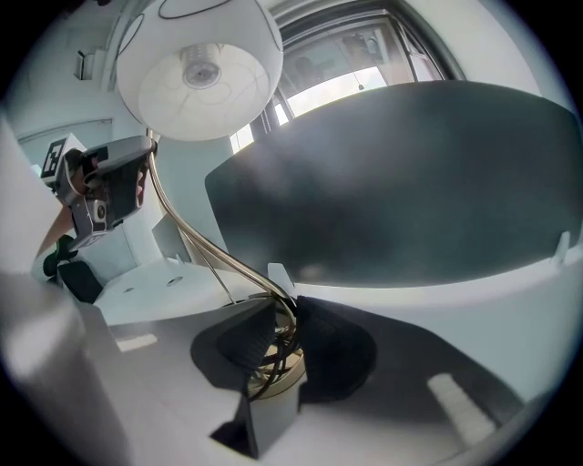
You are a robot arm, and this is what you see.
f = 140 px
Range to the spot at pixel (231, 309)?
78 millimeters
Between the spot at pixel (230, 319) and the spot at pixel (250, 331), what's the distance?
17 millimeters
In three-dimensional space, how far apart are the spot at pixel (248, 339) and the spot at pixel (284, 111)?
922 millimeters
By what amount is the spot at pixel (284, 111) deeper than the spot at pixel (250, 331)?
554 millimeters
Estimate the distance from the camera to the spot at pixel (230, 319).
67 millimeters
